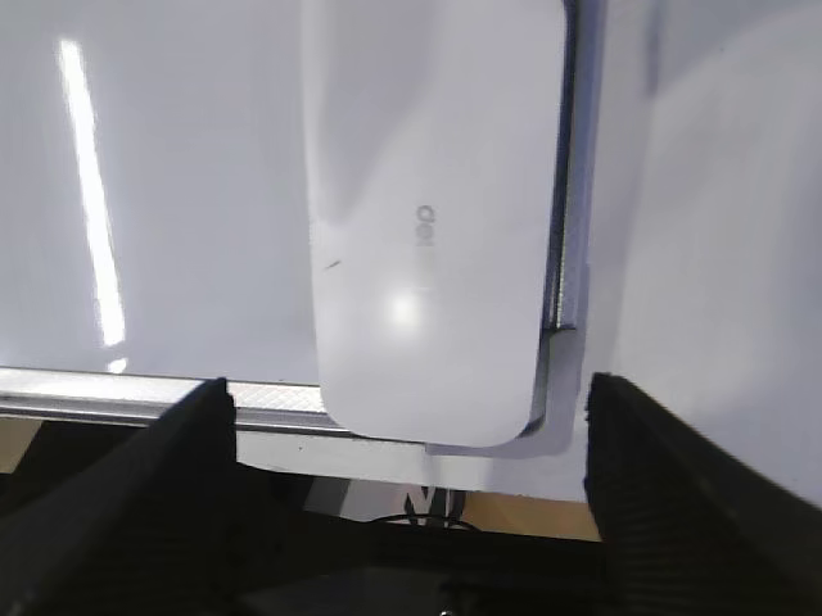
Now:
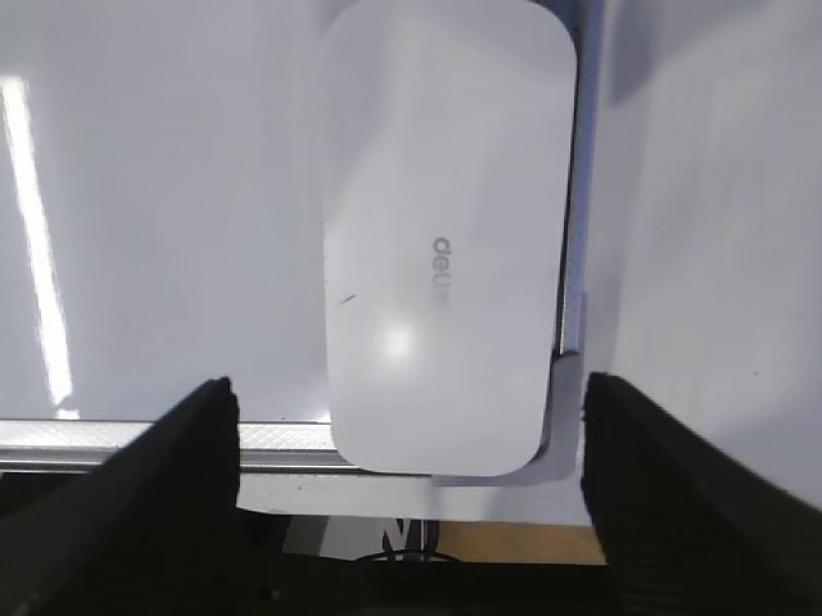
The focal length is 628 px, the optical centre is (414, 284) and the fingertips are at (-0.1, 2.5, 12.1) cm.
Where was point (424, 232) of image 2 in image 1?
[408, 199]
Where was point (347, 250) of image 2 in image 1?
[332, 215]
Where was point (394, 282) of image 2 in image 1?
[380, 249]
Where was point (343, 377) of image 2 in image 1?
[332, 344]
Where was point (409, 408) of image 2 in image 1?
[396, 376]
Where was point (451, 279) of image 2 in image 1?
[435, 247]
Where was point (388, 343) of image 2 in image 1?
[376, 310]
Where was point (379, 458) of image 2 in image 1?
[367, 424]
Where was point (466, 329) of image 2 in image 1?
[453, 298]
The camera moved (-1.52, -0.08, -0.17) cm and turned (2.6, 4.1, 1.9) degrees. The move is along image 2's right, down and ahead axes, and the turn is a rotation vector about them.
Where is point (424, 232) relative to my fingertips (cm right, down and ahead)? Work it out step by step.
Same point in image 1: (408, 199)
Lens distortion: small
Without the rotation = (408, 199) rotated by (-2.6, -4.1, -1.9) degrees = (361, 229)
Shift in x = 361 - 424 = -63 px
Pixels from centre = 361 - 414 = -53 px
Depth = (focal length * move right - pixels from centre * move ahead) / shift = (628 * (-1.52) - (-53) * (-0.17)) / (-63) = (-954.56 - 9.01) / (-63) = -963.57 / (-63) = 15.3 cm
Right of the camera = (x - centre x) * depth / focal length = (424 - 414) * 15.3 / 628 = 0.2 cm
Down from the camera = (y - centre y) * depth / focal length = (232 - 284) * 15.3 / 628 = -1.3 cm
Offset = (right, down, depth) - fingertips = (0.2, -1.3, 15.3) - (-0.1, 2.5, 12.1) = (0.3, -3.8, 3.2) cm
Between the fingers? no
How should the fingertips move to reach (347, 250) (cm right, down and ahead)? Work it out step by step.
Same point in image 1: (332, 215)
Lens distortion: small
Without the rotation = (332, 215) rotated by (-2.6, -4.1, -1.9) degrees = (284, 247)
Shift in x = 284 - 347 = -63 px
Pixels from centre = 284 - 414 = -130 px
Depth = (focal length * move right - pixels from centre * move ahead) / shift = (628 * (-1.52) - (-130) * (-0.17)) / (-63) = (-954.56 - 22.1) / (-63) = -976.66 / (-63) = 15.5 cm
Right of the camera = (x - centre x) * depth / focal length = (347 - 414) * 15.5 / 628 = -1.7 cm
Down from the camera = (y - centre y) * depth / focal length = (250 - 284) * 15.5 / 628 = -0.8 cm
Offset = (right, down, depth) - fingertips = (-1.7, -0.8, 15.5) - (-0.1, 2.5, 12.1) = (-1.6, -3.3, 3.4) cm
Between the fingers? no
